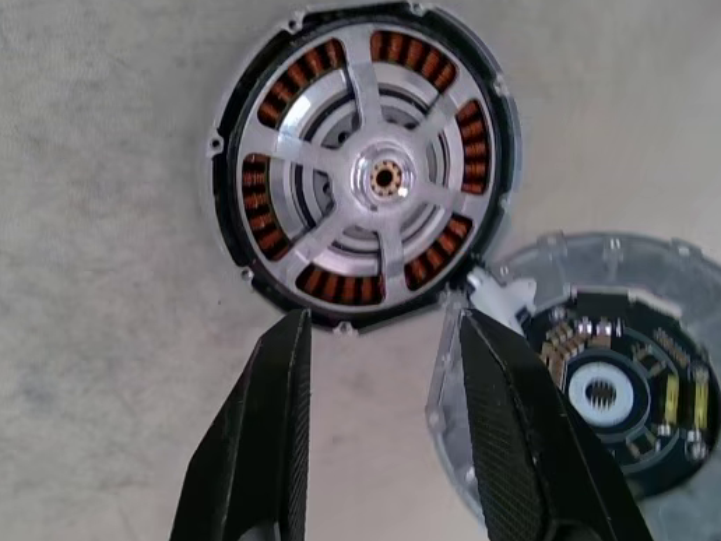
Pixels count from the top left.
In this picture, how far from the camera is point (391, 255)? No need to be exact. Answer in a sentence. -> The camera is 0.16 m from point (391, 255).
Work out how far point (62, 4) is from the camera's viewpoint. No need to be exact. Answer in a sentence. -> Point (62, 4) sits about 0.14 m away.
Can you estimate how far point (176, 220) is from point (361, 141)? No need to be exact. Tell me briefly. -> approx 0.06 m
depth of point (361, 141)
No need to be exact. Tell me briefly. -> 0.15 m from the camera.
